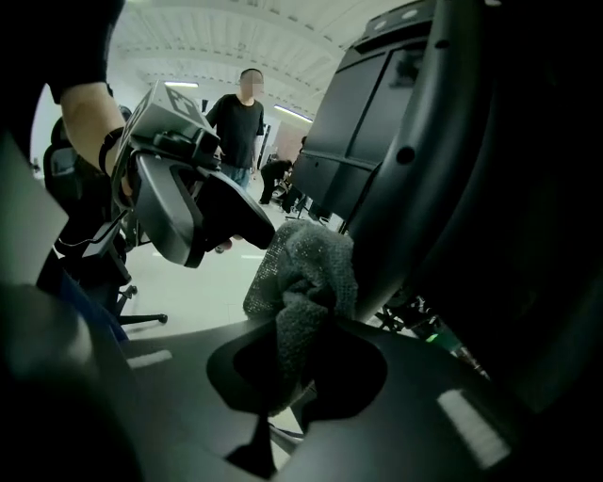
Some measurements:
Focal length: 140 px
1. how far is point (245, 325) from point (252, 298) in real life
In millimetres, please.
approx 39 millimetres
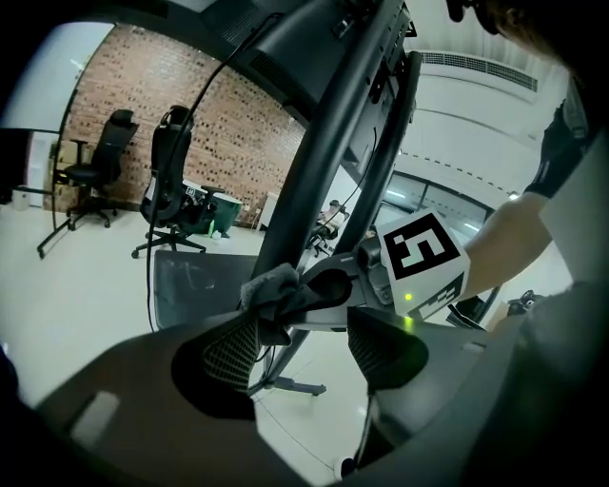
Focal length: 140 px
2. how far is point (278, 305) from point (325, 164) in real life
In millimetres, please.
approx 166 millimetres
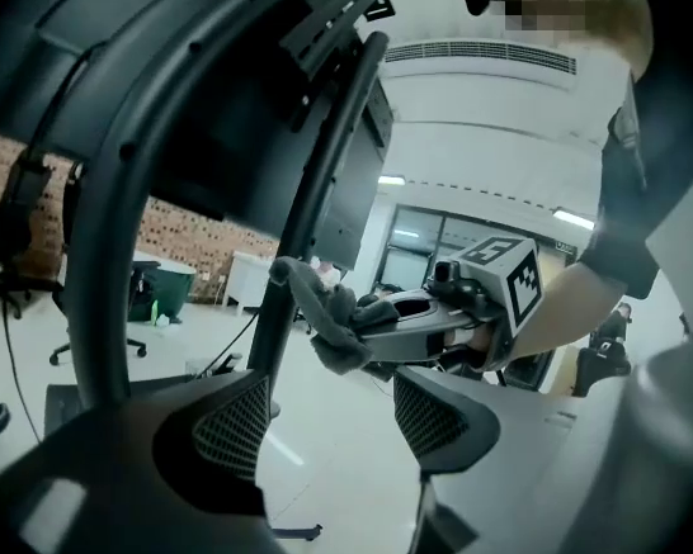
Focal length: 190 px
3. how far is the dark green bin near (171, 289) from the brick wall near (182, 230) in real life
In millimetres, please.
approx 795 millimetres
